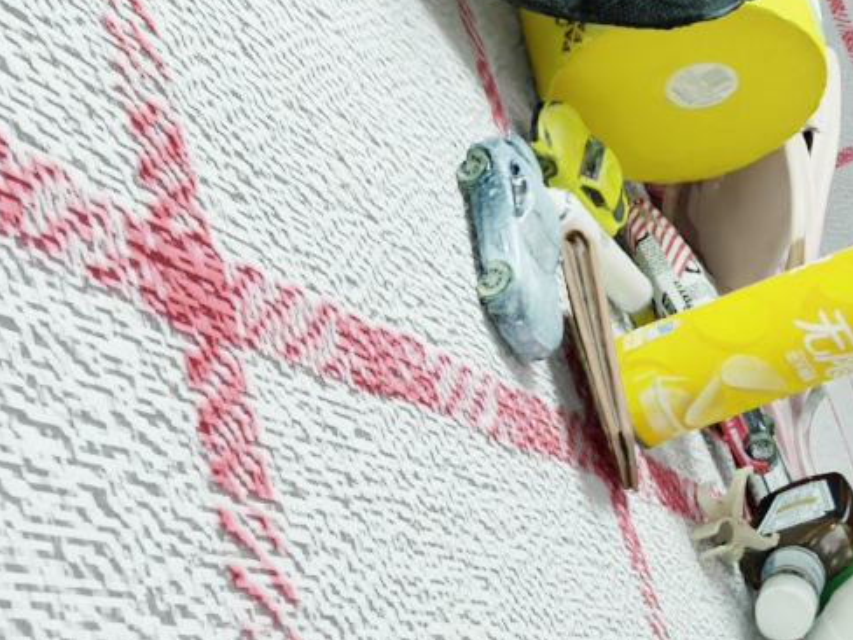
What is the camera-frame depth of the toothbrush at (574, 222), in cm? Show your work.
Opposite edges: (492, 149), (634, 313)
True size parallel to the image plane ≈ 12.4 cm
Size in pixels = sqrt((634 - 492)^2 + (313 - 149)^2) = 217 px
Focal length ≈ 1600 px
Distance = focal length * true size / size in pixels = 1600 * 12.4 / 217 = 91.4 cm
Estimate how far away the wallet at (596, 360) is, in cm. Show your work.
Opposite edges: (574, 230), (624, 489)
True size parallel to the image plane ≈ 13.6 cm
Size in pixels = sqrt((624 - 574)^2 + (489 - 230)^2) = 264 px
Distance = focal length * true size / size in pixels = 1600 * 13.6 / 264 = 82.4 cm
